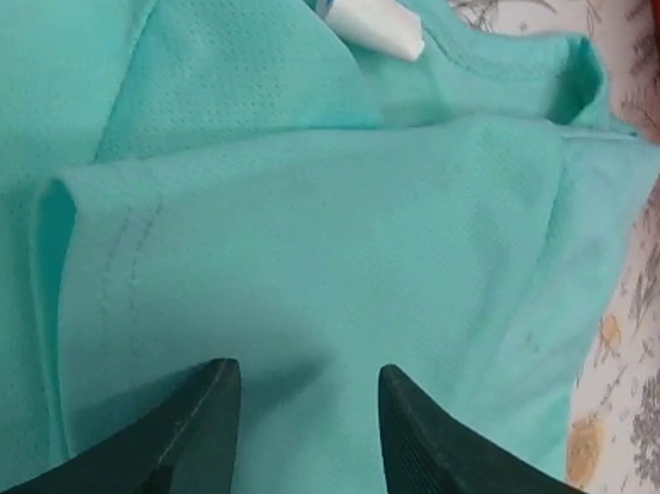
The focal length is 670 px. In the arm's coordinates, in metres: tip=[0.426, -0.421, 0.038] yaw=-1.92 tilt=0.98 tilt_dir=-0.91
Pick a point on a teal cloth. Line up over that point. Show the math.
Teal cloth: pixel (275, 196)
Spot straight below the gripper: (277, 367)
Gap right in the picture ≈ -0.004 m
Gap up in the picture ≈ 0.039 m
Picture right, in the arm's axes = (cos(yaw), sin(yaw)) = (cos(-1.92), sin(-1.92)) = (-0.342, -0.940)
Picture up, in the arm's axes = (-sin(yaw), cos(yaw)) = (0.940, -0.342)
Move = gap right × picture right + gap up × picture up = -0.004 × (-0.342, -0.940) + 0.039 × (0.940, -0.342) = (0.038, -0.010) m
Target = tip + move = (0.426, -0.421) + (0.038, -0.010) = (0.464, -0.431) m
Length of the move = √(0.038² + (-0.010)²) = 0.039 m
Lined up to begin with (within 0.02 m)? 0.039 ≥ 0.02, so no
